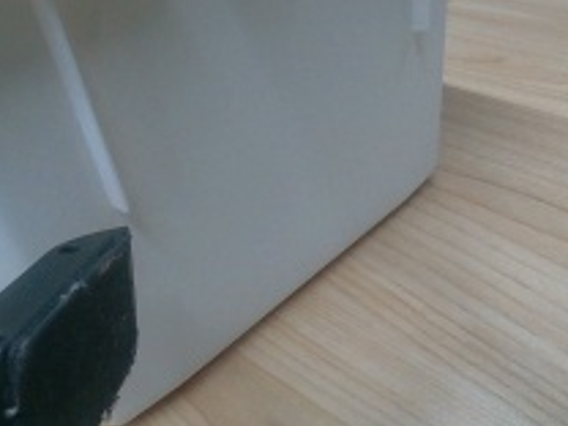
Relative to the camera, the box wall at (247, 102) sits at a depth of 142 mm.
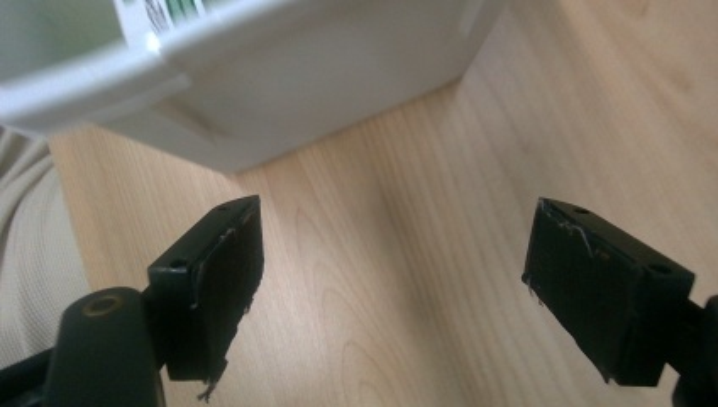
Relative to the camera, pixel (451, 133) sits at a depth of 205 mm.
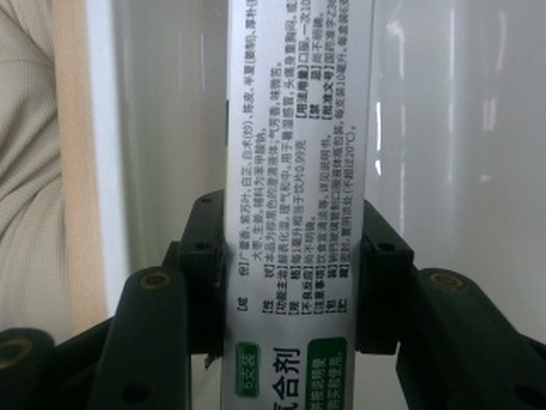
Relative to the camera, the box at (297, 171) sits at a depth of 77 mm.
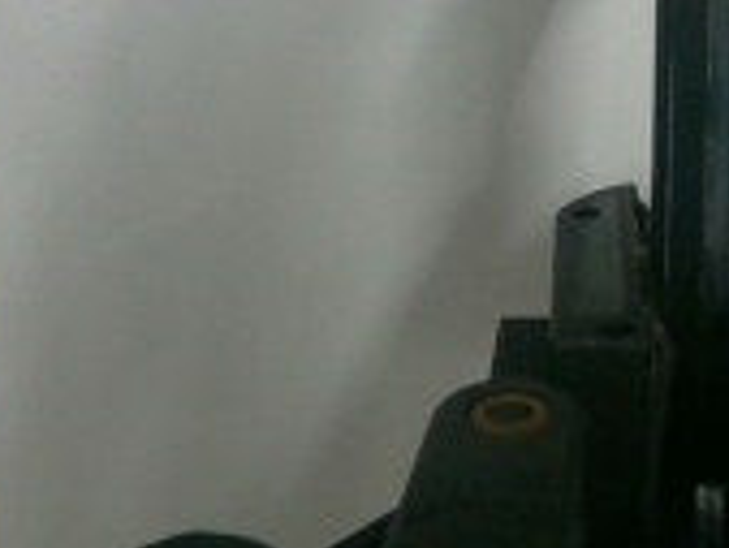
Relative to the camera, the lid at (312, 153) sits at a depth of 166 mm.
